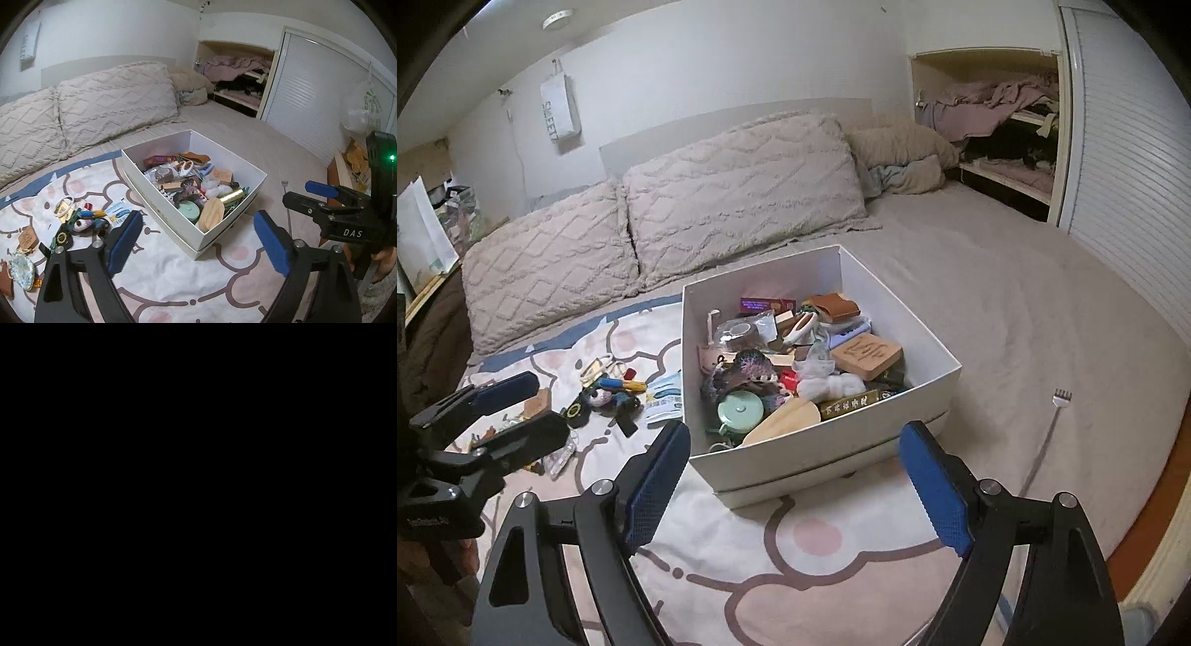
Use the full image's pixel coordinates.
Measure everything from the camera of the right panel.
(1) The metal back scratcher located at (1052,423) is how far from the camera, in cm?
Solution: I'd say 29.5 cm.
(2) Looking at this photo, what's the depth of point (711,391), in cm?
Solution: About 33.5 cm.
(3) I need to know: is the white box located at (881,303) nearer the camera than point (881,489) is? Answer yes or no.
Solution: no
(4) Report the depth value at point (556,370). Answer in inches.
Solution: The camera is 19.9 in from point (556,370).
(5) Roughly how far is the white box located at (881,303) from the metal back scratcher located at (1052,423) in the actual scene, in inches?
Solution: Roughly 11.7 in.
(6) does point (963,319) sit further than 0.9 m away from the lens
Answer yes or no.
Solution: no
